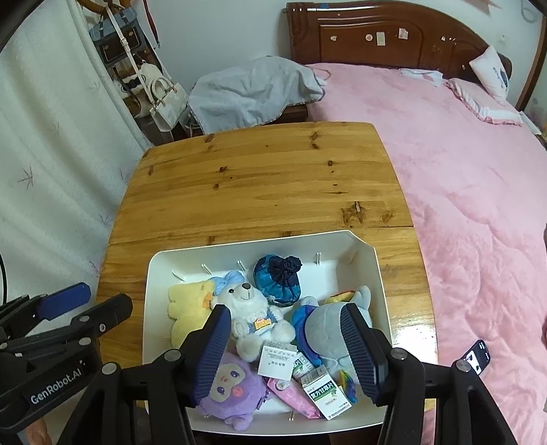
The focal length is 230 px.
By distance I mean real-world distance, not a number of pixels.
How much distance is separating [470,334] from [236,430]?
0.533 metres

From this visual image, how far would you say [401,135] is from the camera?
26.55 inches

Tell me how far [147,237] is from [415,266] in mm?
514

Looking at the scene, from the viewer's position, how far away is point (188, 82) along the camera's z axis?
108.5 centimetres

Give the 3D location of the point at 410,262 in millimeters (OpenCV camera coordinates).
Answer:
(229, 62, 335)

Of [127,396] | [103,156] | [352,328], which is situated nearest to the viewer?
[127,396]

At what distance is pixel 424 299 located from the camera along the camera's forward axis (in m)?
0.299

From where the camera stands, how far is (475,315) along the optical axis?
1.190ft

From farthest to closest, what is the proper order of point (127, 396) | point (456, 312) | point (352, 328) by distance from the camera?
point (456, 312), point (352, 328), point (127, 396)

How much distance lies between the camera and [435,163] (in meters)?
0.602

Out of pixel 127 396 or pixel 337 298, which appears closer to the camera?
pixel 127 396

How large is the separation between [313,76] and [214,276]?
0.900 metres

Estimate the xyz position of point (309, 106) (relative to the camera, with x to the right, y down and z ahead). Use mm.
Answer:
(142, -482, 867)

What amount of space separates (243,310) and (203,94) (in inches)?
36.74

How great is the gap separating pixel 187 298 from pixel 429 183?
0.676 meters

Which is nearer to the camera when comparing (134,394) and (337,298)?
(134,394)

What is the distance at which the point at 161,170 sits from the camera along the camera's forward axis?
1.785ft

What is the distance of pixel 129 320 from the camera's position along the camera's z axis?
345 mm

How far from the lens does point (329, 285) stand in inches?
13.15

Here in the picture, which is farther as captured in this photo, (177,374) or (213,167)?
(213,167)

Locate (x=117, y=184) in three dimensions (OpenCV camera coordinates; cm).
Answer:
(-49.1, -13.3, 60.4)

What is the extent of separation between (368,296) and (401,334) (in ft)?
0.361

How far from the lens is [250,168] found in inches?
19.37
